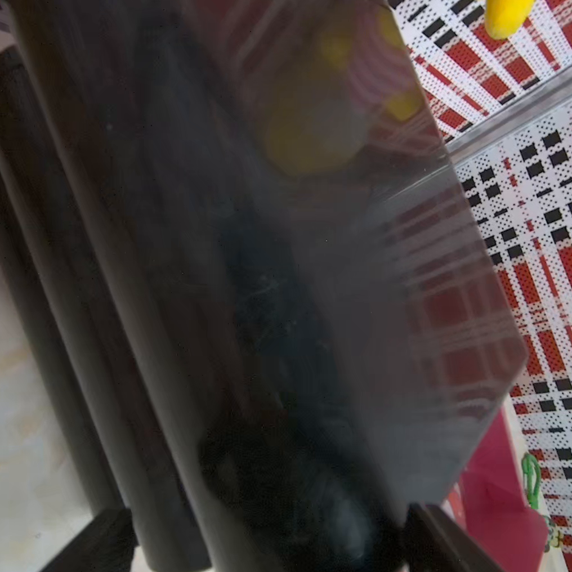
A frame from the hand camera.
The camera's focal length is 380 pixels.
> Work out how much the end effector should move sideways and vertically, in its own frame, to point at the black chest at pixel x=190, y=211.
1.9 cm left, 6.6 cm up
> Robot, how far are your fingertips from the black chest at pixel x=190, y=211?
7.6 cm
